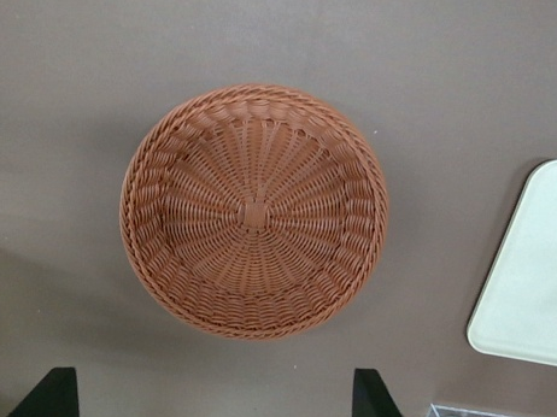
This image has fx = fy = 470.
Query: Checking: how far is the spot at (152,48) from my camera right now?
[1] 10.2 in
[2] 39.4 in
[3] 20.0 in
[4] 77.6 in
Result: 3
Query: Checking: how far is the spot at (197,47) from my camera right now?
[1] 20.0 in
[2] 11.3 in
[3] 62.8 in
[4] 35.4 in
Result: 1
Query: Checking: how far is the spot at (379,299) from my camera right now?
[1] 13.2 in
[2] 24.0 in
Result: 2
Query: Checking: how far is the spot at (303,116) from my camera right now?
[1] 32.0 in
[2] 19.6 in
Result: 2
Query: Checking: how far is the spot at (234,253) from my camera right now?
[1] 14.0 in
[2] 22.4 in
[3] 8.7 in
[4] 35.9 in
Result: 2
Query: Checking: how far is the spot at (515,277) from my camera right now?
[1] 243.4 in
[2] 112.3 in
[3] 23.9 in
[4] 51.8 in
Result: 3
